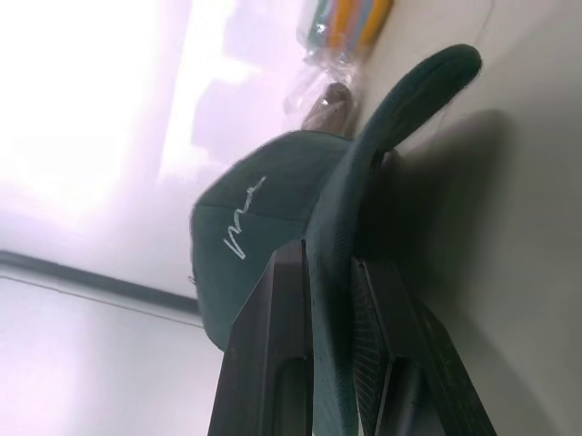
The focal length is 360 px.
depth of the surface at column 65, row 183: 31 in.
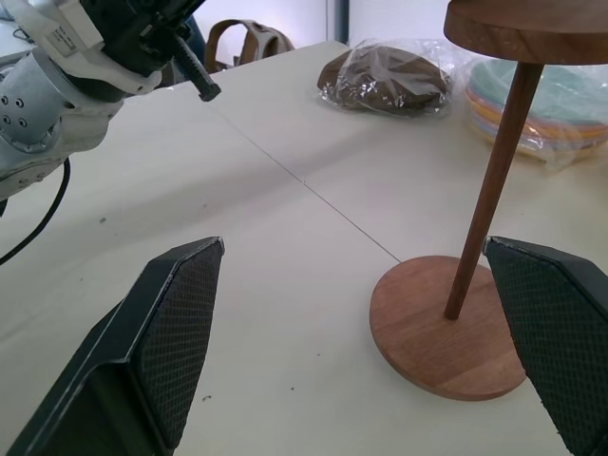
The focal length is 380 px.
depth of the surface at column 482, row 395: 11 in.
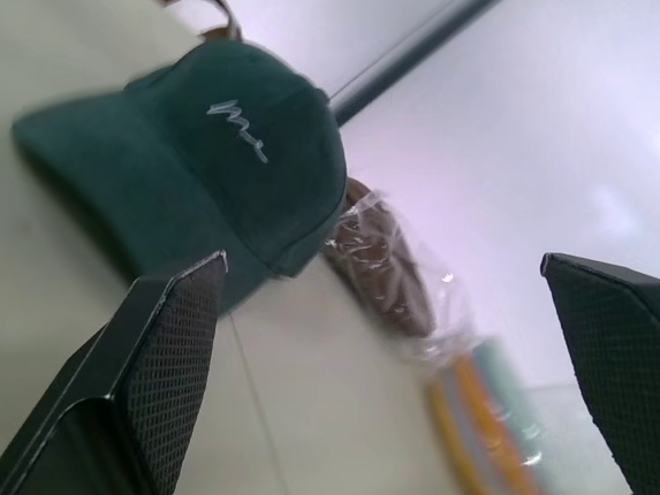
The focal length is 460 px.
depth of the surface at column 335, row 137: 12 in.
